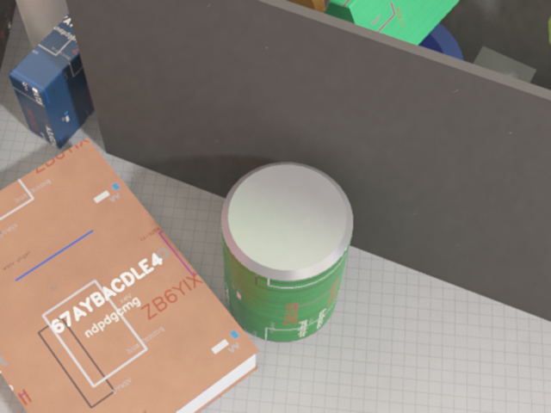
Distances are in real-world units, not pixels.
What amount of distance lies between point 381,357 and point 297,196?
137mm

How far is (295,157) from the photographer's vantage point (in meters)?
0.562

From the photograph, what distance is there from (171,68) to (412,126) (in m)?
0.143

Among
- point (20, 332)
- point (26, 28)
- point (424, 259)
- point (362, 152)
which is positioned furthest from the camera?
point (26, 28)

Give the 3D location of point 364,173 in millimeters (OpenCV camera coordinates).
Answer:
(52, -19, 546)

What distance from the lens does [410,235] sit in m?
0.588

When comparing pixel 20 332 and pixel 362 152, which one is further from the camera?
pixel 20 332

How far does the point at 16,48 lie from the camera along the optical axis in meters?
0.703

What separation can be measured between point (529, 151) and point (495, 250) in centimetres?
11.1

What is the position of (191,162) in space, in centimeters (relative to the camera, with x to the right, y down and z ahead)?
(-5.6, -2.9, 62.2)

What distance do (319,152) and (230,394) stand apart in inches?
6.42

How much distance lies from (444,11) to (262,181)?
0.183 meters

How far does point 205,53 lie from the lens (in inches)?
19.94

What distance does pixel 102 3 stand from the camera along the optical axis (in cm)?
50.4

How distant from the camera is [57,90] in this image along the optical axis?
2.022ft

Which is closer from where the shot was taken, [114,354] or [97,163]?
[114,354]

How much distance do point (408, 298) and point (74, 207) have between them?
0.742 ft

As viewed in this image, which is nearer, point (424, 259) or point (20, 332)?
point (20, 332)

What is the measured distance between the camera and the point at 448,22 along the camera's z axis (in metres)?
0.720

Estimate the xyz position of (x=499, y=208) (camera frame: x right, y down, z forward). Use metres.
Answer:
(0.125, 0.001, 0.521)

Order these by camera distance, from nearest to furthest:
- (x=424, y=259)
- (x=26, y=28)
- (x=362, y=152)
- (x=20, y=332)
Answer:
(x=362, y=152)
(x=20, y=332)
(x=424, y=259)
(x=26, y=28)

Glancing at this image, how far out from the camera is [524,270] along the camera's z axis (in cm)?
56.9

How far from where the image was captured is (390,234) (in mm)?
597
